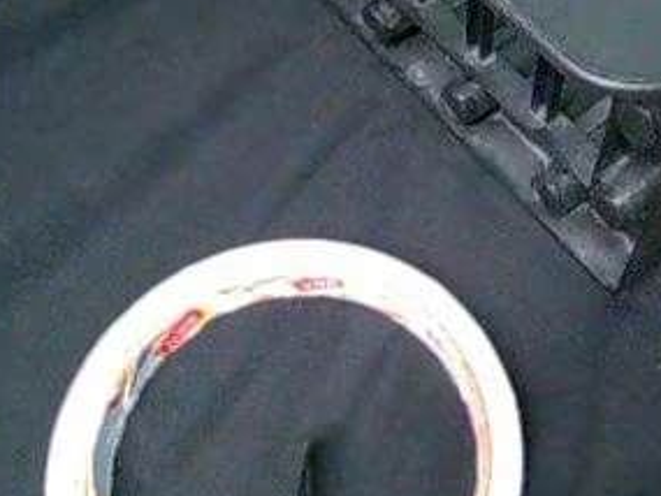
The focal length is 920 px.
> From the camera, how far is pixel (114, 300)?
Roughly 0.213 m.
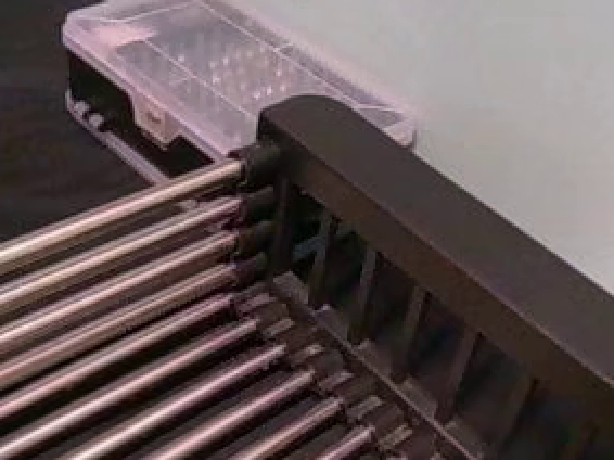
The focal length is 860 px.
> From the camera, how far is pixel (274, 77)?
Roughly 0.399 m.
